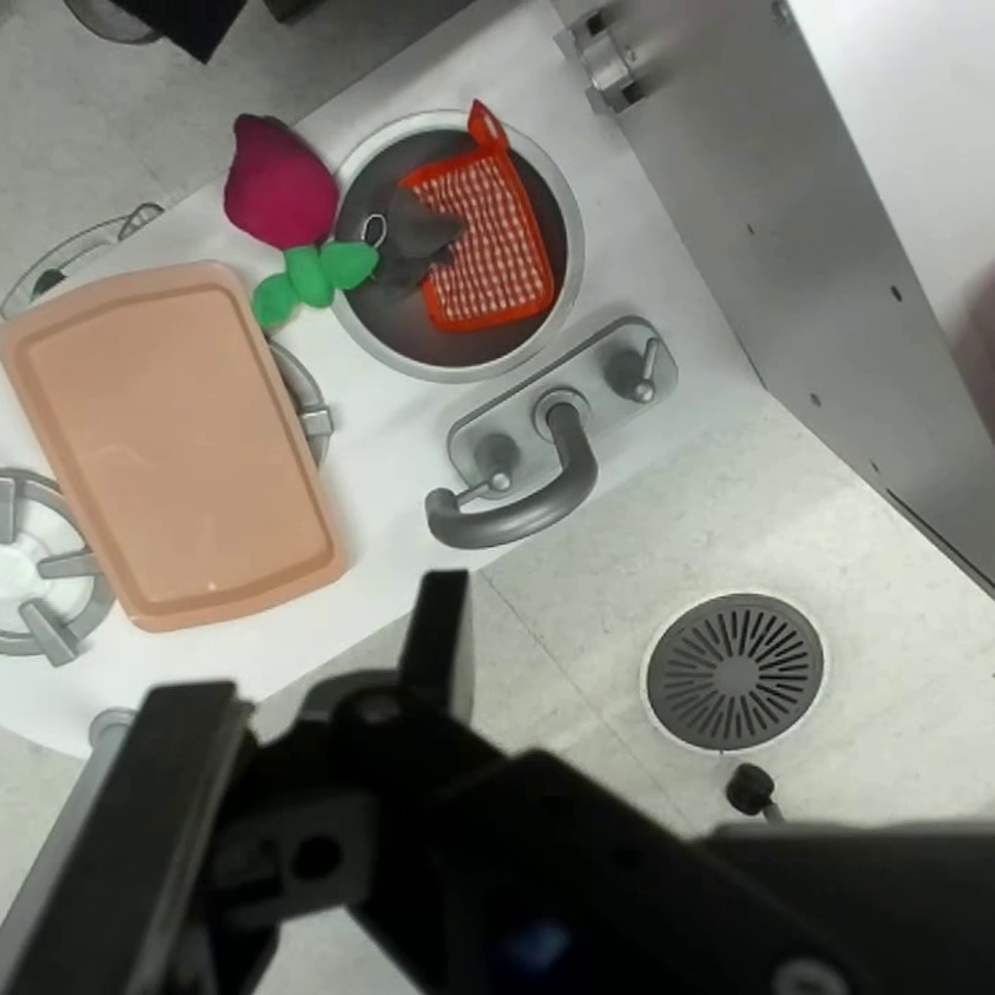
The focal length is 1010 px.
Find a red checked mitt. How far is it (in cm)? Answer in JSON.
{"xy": [488, 256], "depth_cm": 64.2}
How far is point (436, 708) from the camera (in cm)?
11.8
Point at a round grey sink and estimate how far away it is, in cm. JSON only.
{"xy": [398, 321], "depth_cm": 65.3}
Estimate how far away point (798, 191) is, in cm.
32.3
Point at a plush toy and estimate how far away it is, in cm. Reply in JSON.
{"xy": [283, 187], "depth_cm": 57.4}
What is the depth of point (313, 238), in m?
0.602
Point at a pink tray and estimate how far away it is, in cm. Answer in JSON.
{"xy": [170, 442], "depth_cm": 62.6}
